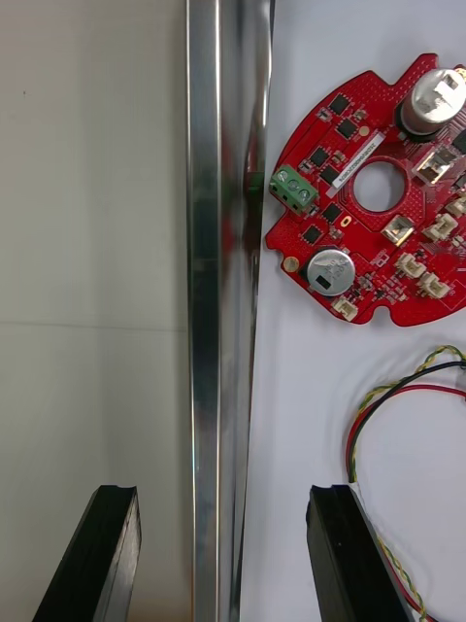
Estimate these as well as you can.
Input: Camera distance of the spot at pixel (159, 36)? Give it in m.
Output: 0.139 meters.
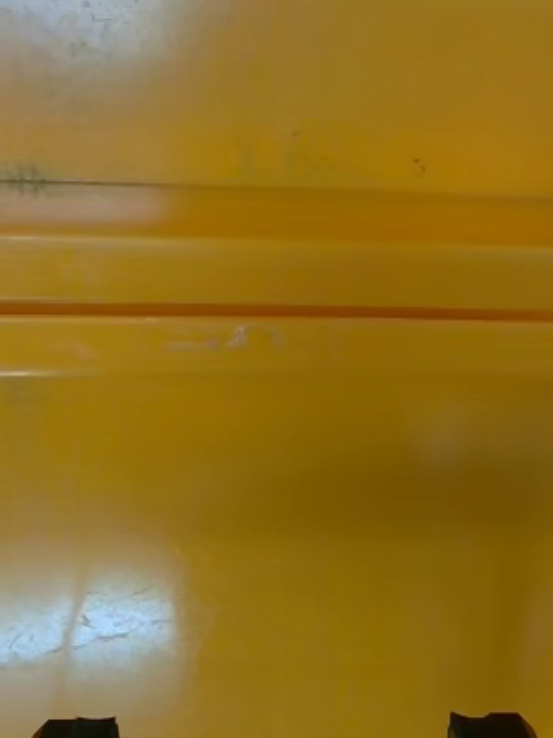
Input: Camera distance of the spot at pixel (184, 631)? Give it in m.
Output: 0.269 meters.
